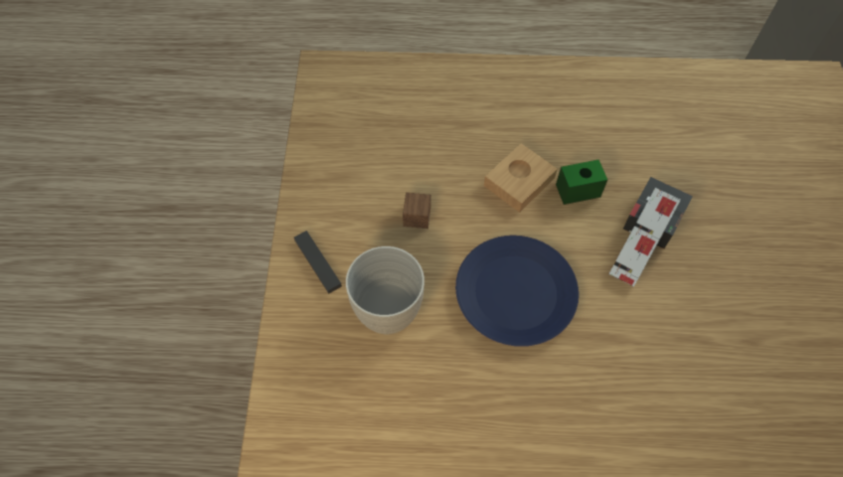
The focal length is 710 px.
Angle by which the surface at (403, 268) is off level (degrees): 83
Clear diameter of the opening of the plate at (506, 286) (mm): 185
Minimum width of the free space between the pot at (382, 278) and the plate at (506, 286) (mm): 58
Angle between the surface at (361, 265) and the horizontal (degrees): 87
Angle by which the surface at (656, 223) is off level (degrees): 27
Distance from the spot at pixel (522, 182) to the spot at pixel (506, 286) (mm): 188
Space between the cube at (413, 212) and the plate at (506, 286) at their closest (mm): 85
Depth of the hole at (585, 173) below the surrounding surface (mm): 18
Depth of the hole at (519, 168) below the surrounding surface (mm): 12
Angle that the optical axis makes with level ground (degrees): 60
